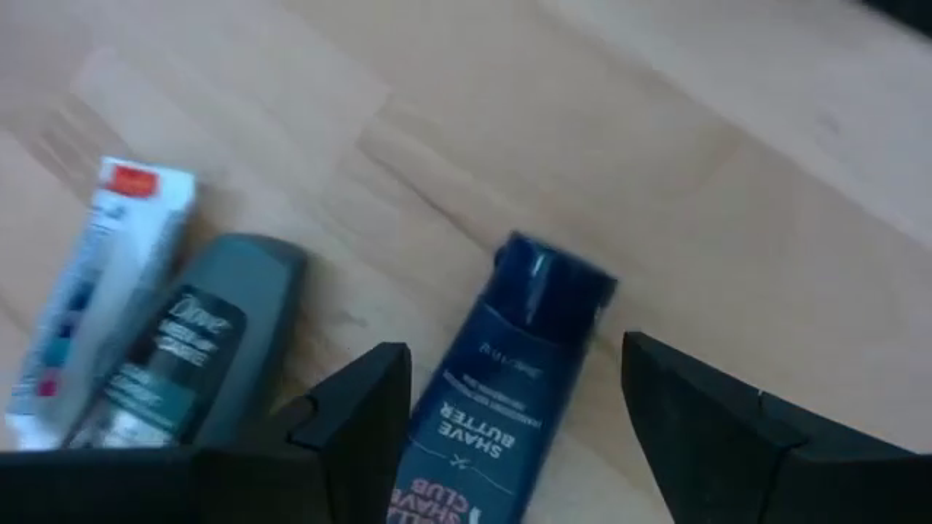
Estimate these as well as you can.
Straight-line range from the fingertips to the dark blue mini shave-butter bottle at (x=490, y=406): 14 millimeters.
